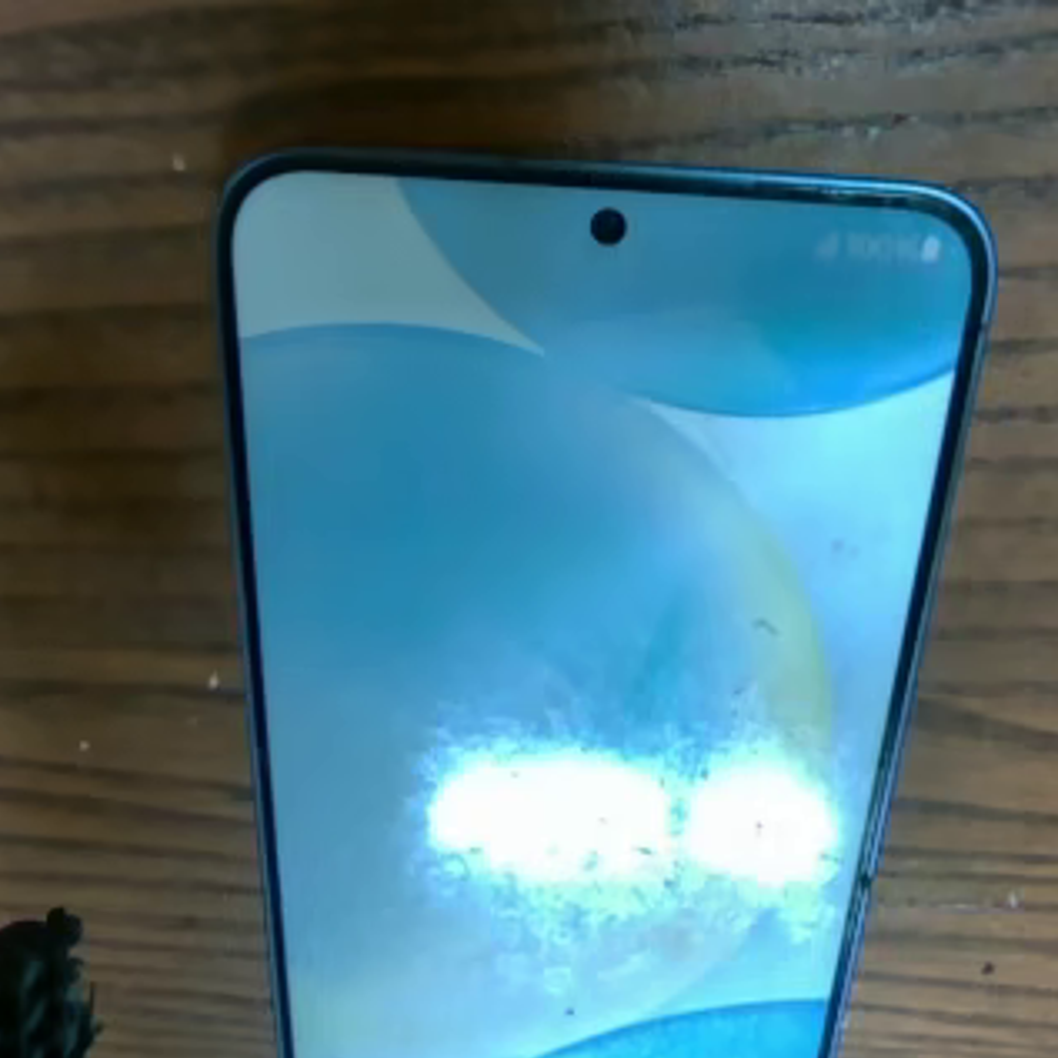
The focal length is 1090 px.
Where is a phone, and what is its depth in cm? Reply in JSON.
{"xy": [602, 378], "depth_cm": 10.8}
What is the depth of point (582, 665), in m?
0.122
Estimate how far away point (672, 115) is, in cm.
10.6
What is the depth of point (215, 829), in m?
0.140
